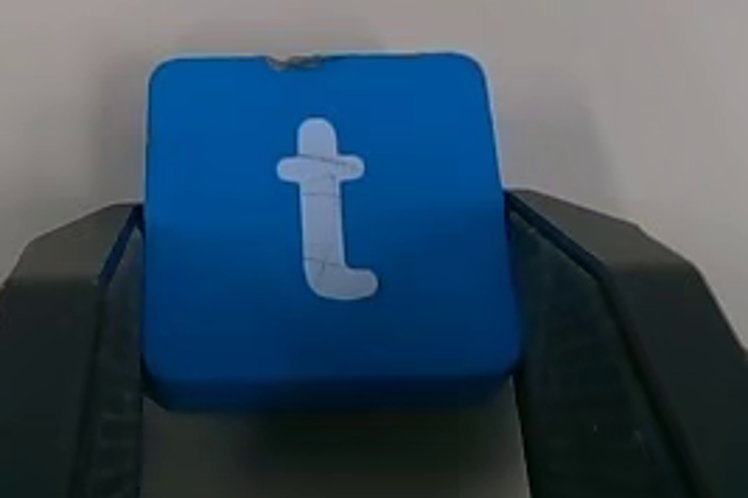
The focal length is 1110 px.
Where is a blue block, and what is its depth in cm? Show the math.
Location: (326, 250)
Edges: (147, 236), (506, 228)
Apparent size = √((506 - 147)² + (236 - 228)²) = 359 px
Actual size ≈ 3.0 cm
Depth = focal length · actual size / apparent size = 1110 · 3.0 / 359 = 9.3 cm
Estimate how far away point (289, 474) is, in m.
0.10
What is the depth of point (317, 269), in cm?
9.2
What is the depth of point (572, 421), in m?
0.08
